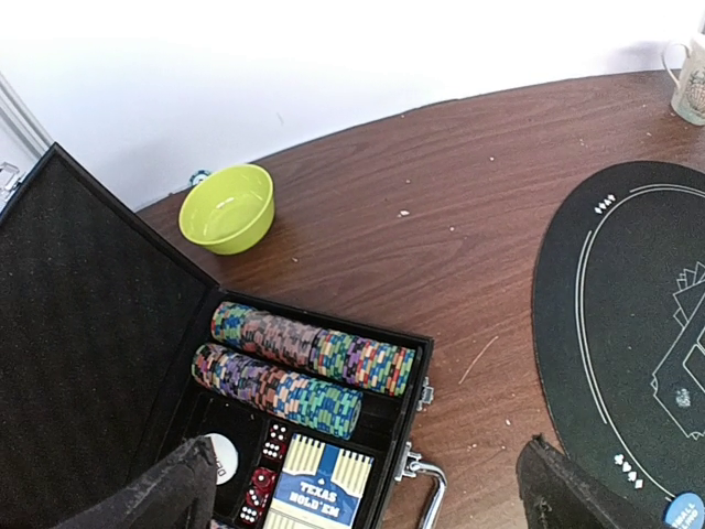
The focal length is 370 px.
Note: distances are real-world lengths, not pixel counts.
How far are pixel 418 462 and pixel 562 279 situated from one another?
219mm

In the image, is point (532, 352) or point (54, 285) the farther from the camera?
point (532, 352)

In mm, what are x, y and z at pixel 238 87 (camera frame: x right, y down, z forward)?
(-157, -236, 408)

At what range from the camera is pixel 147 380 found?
11.11 inches

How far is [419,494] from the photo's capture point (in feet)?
0.846

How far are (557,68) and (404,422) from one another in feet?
1.887

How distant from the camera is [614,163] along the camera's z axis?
0.393m

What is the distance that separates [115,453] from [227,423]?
0.110 metres

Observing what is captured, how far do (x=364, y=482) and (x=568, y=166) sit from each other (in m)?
0.415

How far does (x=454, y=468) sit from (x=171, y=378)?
256 mm

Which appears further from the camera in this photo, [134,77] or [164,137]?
[164,137]

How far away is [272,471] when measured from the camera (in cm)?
26.6

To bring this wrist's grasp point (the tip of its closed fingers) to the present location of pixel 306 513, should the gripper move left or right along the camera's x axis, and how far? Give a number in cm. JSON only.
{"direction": "left", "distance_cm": 4.3}

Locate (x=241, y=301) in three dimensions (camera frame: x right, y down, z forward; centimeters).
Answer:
(-11.4, 2.5, 33.5)

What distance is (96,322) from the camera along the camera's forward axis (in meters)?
0.245

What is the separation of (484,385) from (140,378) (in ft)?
0.981

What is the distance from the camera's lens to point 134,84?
0.351 metres

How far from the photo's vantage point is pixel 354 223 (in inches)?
15.78

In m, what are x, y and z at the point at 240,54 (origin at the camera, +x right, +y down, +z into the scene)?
(-0.146, -0.263, 0.372)

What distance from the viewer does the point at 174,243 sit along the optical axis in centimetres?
43.1

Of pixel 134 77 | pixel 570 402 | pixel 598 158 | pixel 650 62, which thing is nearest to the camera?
pixel 570 402

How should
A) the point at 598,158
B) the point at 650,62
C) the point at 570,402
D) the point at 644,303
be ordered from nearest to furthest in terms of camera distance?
1. the point at 570,402
2. the point at 644,303
3. the point at 598,158
4. the point at 650,62

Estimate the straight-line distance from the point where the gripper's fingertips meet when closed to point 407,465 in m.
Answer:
0.183

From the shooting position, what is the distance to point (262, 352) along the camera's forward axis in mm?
302

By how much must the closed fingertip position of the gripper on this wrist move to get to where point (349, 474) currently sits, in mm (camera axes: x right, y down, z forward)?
(-11, 96, 155)

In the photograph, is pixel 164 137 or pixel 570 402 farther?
pixel 164 137

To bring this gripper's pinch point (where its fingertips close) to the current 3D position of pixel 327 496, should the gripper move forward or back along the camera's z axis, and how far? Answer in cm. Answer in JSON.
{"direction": "forward", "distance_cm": 15.0}
